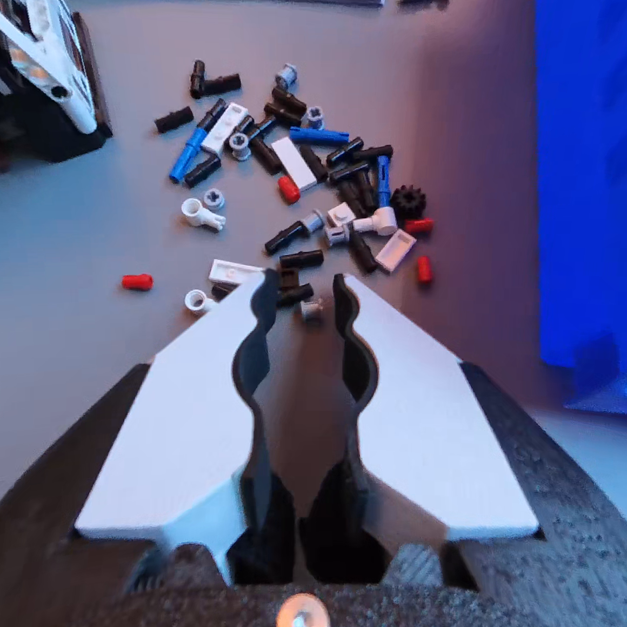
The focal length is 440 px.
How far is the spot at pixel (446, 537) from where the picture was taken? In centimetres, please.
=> 6.2 centimetres
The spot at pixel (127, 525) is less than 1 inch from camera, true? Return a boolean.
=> false
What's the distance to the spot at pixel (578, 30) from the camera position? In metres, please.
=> 0.147 metres
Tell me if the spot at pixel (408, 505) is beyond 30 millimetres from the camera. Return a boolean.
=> true
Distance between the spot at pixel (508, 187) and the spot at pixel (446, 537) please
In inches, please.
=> 5.9 inches
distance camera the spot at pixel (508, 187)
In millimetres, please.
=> 174 millimetres
